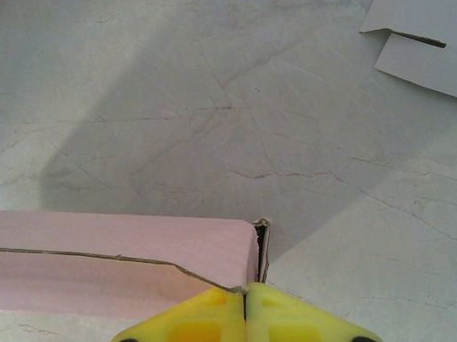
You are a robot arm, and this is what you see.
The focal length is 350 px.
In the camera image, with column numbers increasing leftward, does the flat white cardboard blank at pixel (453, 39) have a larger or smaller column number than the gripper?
Smaller

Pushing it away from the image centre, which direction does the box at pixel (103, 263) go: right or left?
Left

